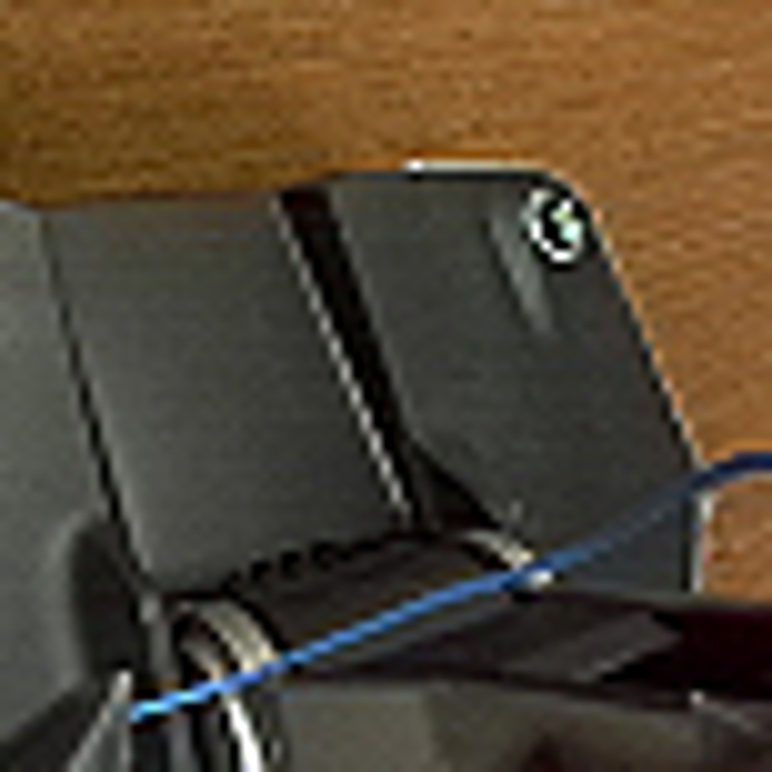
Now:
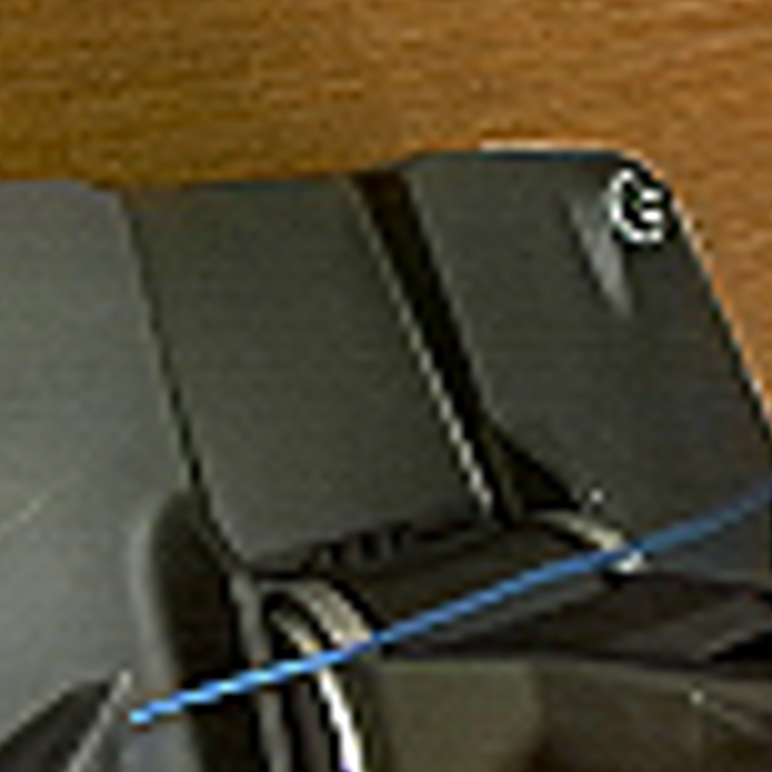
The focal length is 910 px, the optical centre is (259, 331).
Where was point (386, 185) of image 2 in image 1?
[305, 200]
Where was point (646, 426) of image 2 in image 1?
[561, 437]
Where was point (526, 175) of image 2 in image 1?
[446, 190]
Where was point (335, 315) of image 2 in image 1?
[256, 330]
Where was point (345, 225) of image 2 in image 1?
[265, 236]
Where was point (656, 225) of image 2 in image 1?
[575, 244]
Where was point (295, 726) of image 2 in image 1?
[205, 752]
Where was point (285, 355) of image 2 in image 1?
[205, 371]
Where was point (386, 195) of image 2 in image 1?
[305, 209]
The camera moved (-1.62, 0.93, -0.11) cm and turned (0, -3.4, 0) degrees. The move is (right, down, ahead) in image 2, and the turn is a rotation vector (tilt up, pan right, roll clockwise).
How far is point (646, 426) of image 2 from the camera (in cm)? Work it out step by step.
Same point in image 1: (561, 437)
Lens distortion: small
Without the rotation = (561, 437) rotated by (0, 3.4, 0) degrees = (622, 439)
Parallax in x = 622 - 646 = -24 px
Pixels from centre = 622 - 259 = 363 px
Depth = (focal length × move right - pixels from centre × move ahead) / parallax = (910 × (-1.62) - 363 × (-0.11)) / (-24) = (-1474.2 - (-39.93)) / (-24) = -1434.27 / (-24) = 59.8 cm
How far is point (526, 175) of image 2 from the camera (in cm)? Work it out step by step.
Same point in image 1: (446, 190)
Lens distortion: small
Without the rotation = (446, 190) rotated by (0, 3.4, 0) degrees = (503, 188)
Parallax in x = 503 - 526 = -23 px
Pixels from centre = 503 - 259 = 244 px
Depth = (focal length × move right - pixels from centre × move ahead) / parallax = (910 × (-1.62) - 244 × (-0.11)) / (-23) = (-1474.2 - (-26.84)) / (-23) = -1447.36 / (-23) = 62.9 cm
